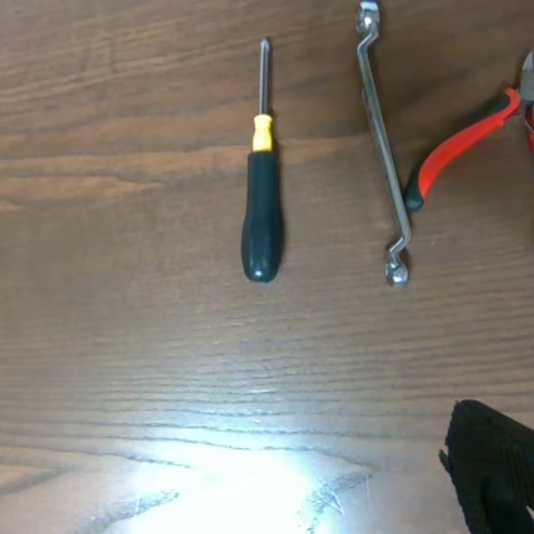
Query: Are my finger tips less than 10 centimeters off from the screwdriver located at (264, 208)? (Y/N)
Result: N
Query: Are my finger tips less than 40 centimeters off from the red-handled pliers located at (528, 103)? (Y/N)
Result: Y
